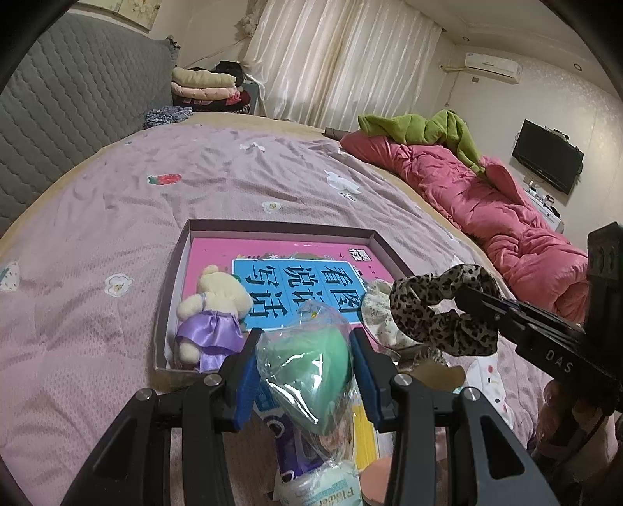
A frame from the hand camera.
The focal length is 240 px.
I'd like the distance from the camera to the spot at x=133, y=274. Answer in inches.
8.8 inches
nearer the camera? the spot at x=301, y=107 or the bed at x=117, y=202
the bed at x=117, y=202
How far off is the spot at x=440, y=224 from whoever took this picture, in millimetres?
678 millimetres
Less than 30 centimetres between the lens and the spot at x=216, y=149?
no
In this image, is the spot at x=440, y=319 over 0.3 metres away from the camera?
no
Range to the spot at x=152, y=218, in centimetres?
30.8 centimetres
